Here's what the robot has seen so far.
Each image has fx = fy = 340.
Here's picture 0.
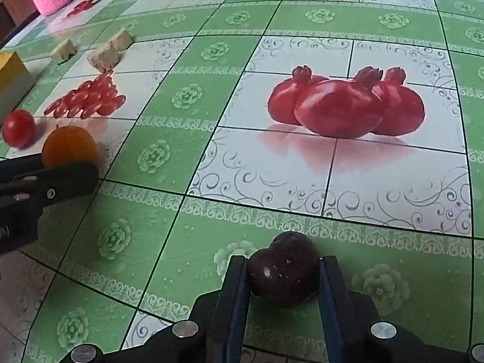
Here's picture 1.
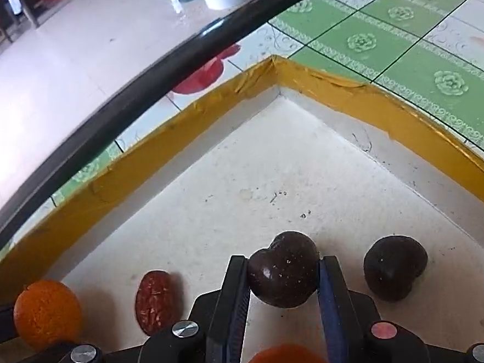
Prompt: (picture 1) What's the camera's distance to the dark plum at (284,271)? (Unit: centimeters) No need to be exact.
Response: 11

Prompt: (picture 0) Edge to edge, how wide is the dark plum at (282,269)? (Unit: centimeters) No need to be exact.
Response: 3

